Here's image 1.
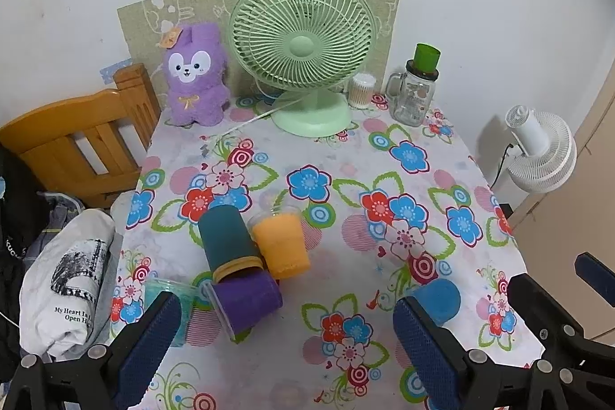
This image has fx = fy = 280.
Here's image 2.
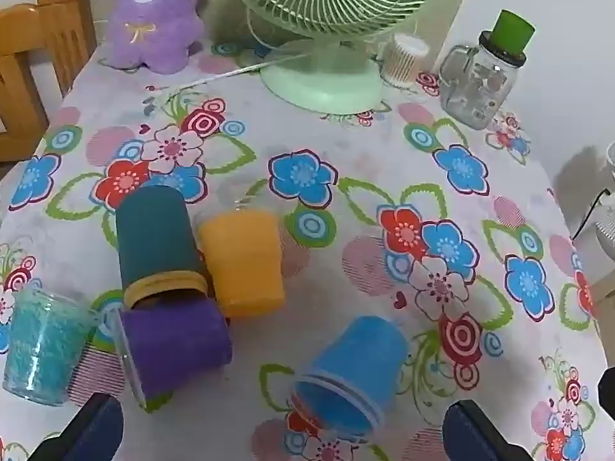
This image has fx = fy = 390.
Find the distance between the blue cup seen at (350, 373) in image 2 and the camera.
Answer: 25.1cm.
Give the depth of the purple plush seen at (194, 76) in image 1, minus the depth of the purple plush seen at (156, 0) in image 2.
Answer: 9.0cm.
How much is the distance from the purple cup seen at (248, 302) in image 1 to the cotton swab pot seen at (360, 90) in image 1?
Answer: 49.9cm.
